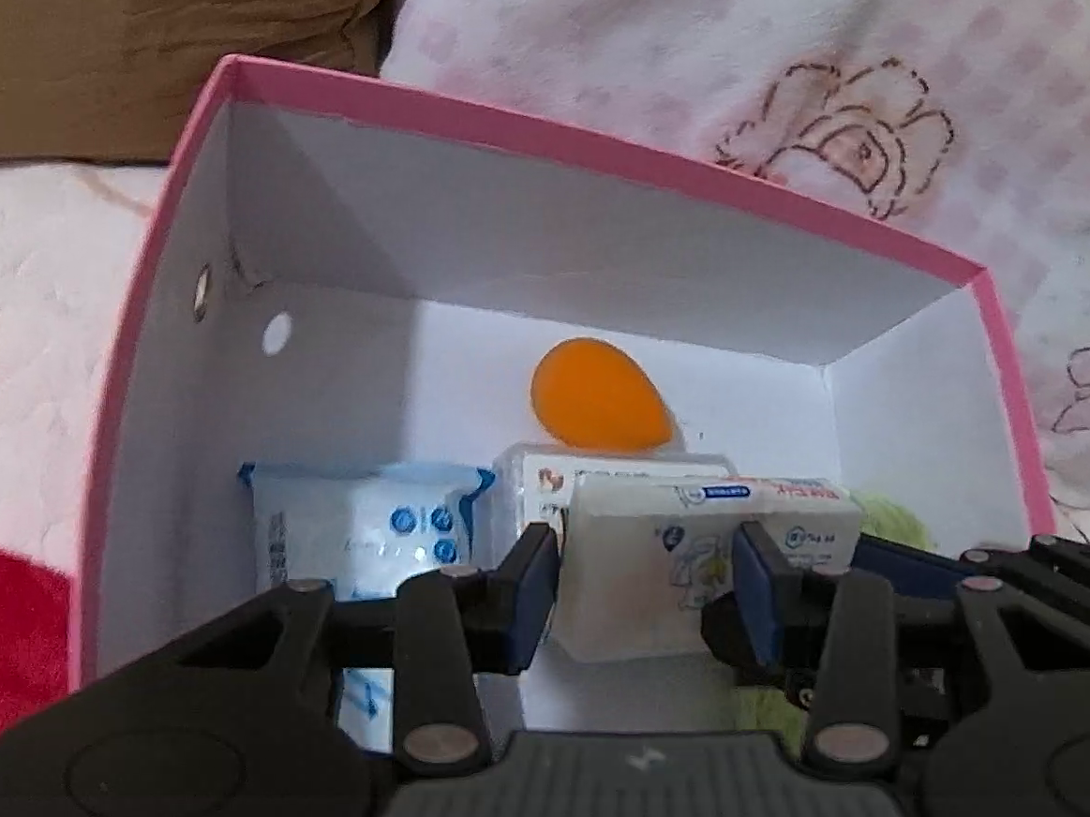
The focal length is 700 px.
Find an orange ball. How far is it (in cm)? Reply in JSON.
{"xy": [595, 397], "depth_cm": 24.3}
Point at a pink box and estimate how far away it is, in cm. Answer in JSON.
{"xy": [408, 245], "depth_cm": 22.7}
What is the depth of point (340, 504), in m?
0.196
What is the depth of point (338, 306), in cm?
24.6
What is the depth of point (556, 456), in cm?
22.8
